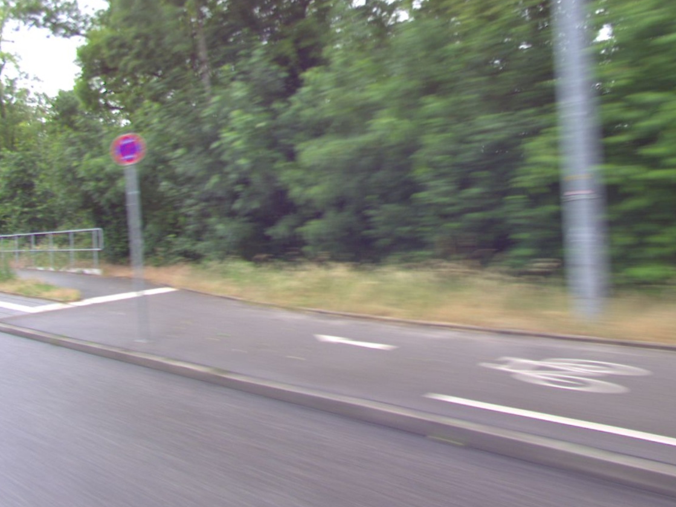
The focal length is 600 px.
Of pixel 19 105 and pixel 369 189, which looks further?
pixel 19 105

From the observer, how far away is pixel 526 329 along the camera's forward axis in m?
7.39

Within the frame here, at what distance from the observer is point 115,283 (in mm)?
17895

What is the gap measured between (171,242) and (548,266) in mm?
12853

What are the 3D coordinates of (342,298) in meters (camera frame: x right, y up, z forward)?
(0.08, -0.73, 10.21)

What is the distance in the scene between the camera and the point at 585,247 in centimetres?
877

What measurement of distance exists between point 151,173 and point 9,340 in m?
9.46

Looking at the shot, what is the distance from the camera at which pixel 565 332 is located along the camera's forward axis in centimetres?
714

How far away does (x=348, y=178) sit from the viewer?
41.6 feet

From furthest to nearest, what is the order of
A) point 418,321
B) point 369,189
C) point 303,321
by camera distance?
point 369,189, point 303,321, point 418,321

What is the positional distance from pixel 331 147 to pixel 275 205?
3627 mm

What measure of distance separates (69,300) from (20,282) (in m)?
4.63

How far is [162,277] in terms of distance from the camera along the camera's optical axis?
1672 centimetres

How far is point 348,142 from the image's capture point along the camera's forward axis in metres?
11.5

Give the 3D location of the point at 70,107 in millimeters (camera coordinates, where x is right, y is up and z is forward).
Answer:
(-15883, 8467, 36272)

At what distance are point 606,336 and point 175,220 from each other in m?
15.0

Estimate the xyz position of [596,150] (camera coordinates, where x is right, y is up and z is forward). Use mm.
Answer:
(3767, 1460, 8600)

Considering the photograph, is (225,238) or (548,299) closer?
(548,299)

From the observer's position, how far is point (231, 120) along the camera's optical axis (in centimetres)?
1547

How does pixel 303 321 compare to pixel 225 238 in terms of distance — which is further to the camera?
pixel 225 238

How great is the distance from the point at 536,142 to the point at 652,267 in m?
2.86

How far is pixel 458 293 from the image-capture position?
8.91 meters

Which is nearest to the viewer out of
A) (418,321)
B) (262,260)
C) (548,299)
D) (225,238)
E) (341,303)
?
(548,299)
